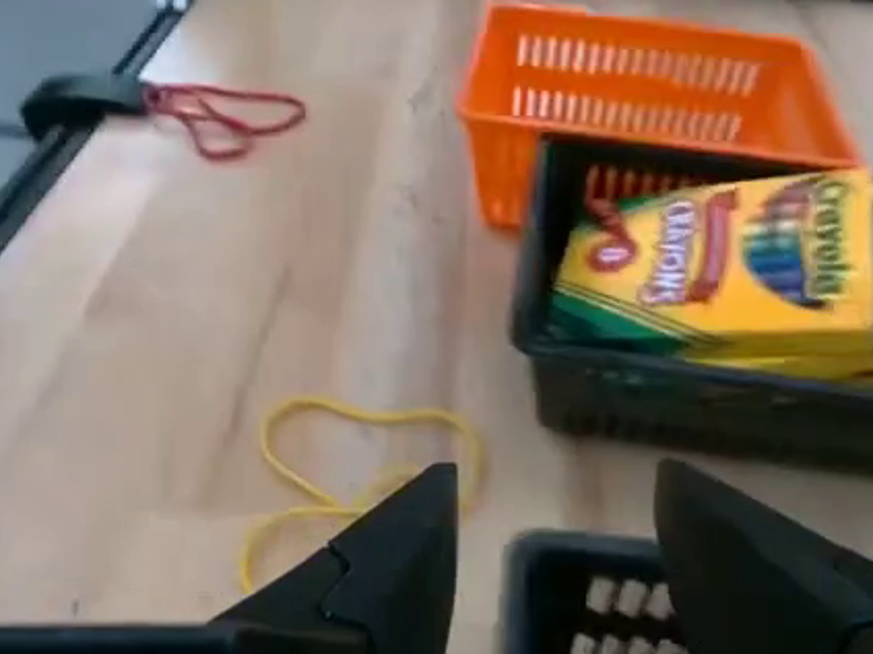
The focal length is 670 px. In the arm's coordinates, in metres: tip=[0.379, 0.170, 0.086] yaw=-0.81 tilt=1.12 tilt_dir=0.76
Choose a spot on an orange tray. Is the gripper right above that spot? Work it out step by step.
Orange tray: pixel (667, 83)
Going straight down, the gripper lands at: (541, 582)
Error right in the picture ≈ 0.078 m
Error up in the picture ≈ 0.269 m
Picture right, in the arm's axes = (cos(yaw), sin(yaw)) = (cos(-0.81), sin(-0.81)) = (0.689, -0.724)
Picture up, in the arm's axes = (-sin(yaw), cos(yaw)) = (0.724, 0.689)
Move = error right × picture right + error up × picture up = 0.078 × (0.689, -0.724) + 0.269 × (0.724, 0.689) = (0.248, 0.129) m
Target = tip + move = (0.379, 0.170) + (0.248, 0.129) = (0.627, 0.299) m
Length of the move = √(0.248² + 0.129²) = 0.280 m
Lined up (within 0.02 m)? 0.280 ≥ 0.02, so no
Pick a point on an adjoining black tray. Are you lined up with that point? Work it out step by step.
Adjoining black tray: pixel (613, 393)
Going straight down, the gripper lands at: (541, 582)
Error right in the picture ≈ 0.027 m
Error up in the picture ≈ 0.067 m
Picture right, in the arm's axes = (cos(yaw), sin(yaw)) = (cos(-0.81), sin(-0.81)) = (0.689, -0.724)
Picture up, in the arm's axes = (-sin(yaw), cos(yaw)) = (0.724, 0.689)
Move = error right × picture right + error up × picture up = 0.027 × (0.689, -0.724) + 0.067 × (0.724, 0.689) = (0.067, 0.027) m
Target = tip + move = (0.379, 0.170) + (0.067, 0.027) = (0.446, 0.197) m
Length of the move = √(0.067² + 0.027²) = 0.072 m
Lined up (within 0.02 m)? 0.072 ≥ 0.02, so no
